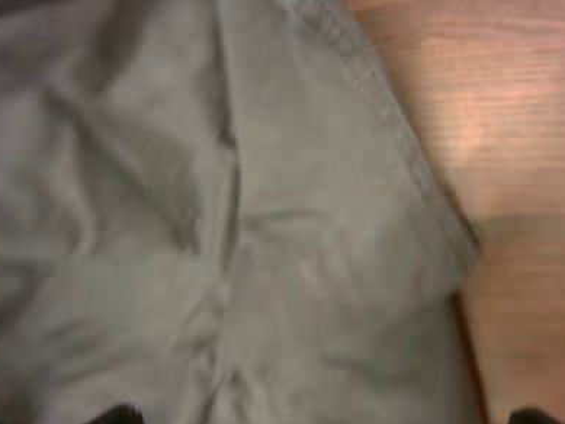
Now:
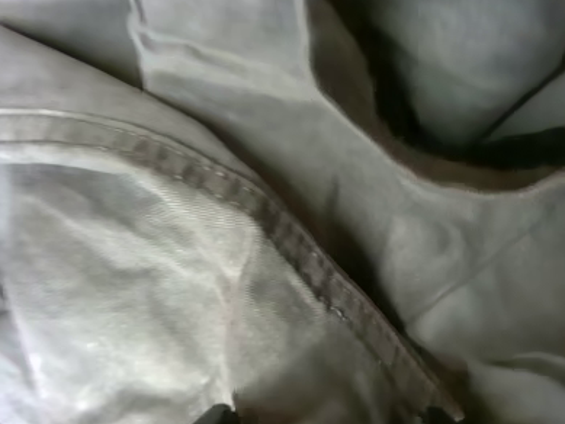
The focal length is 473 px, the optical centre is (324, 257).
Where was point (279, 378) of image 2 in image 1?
out of view
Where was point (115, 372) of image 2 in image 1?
out of view
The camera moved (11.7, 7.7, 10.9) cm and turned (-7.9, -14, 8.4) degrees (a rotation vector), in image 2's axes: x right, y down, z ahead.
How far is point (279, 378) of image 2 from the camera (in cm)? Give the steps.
In image 1: out of view, so can't triangulate
Depth by eye ≈ 10.1 cm
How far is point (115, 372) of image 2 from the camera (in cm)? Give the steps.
In image 1: out of view, so can't triangulate
Depth by eye ≈ 12.7 cm
